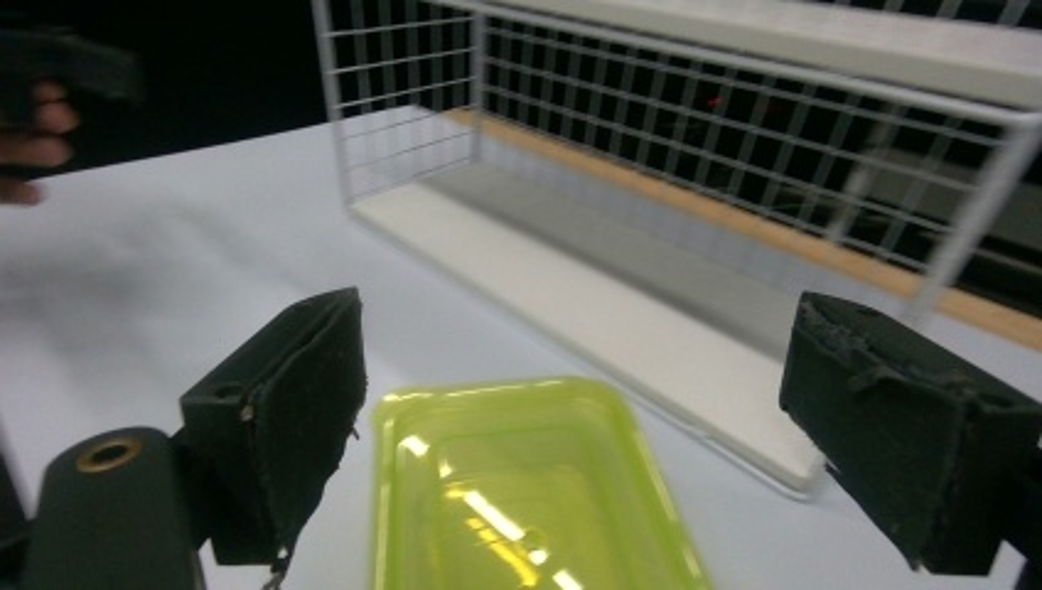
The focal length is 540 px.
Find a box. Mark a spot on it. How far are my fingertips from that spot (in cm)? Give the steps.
Where the fingertips would meet: pixel (562, 325), depth ≈ 11.2 cm
Box: pixel (534, 483), depth ≈ 25.8 cm
Ahead = object depth - fingertip depth = 25.8 - 11.2 = 14.6 cm
Right of the fingertips ≈ -0.2 cm
Down from the fingertips ≈ 8.5 cm
Distance = sqrt(ahead^2 + right^2 + down^2) = sqrt(14.6^2 + (-0.2)^2 + 8.5^2) = 16.9 cm
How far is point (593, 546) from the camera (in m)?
0.235
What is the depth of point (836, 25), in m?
0.265
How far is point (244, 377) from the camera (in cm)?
6.6
